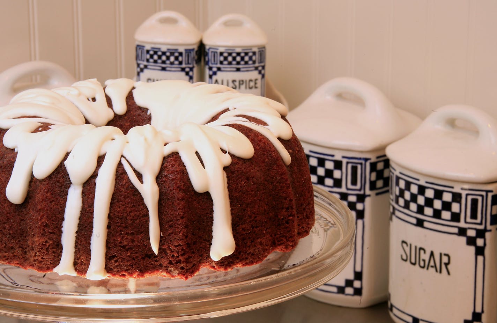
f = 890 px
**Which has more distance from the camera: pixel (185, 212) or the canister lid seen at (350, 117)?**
The canister lid seen at (350, 117).

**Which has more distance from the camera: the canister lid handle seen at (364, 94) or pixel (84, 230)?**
The canister lid handle seen at (364, 94).

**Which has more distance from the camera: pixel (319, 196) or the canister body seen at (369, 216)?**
The canister body seen at (369, 216).

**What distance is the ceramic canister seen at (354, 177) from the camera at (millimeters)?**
About 797 mm.

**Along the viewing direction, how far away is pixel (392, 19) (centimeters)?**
About 88.5 cm.

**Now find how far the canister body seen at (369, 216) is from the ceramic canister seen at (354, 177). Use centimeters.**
About 4.0 cm.

